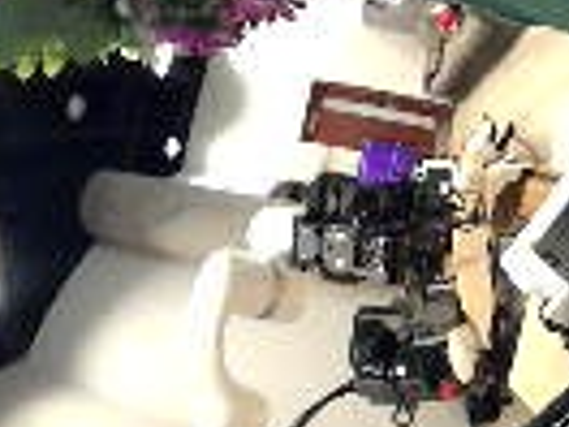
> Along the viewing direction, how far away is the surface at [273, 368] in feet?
7.6
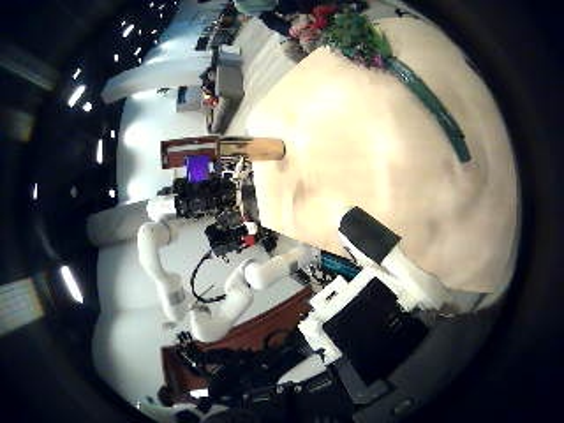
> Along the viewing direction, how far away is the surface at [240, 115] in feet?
8.2
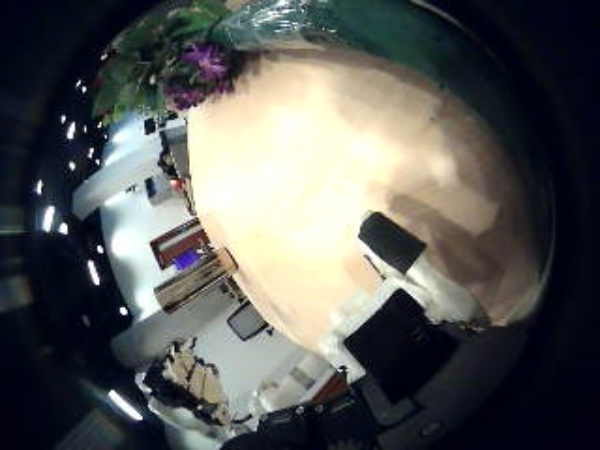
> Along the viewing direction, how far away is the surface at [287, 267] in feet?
0.6
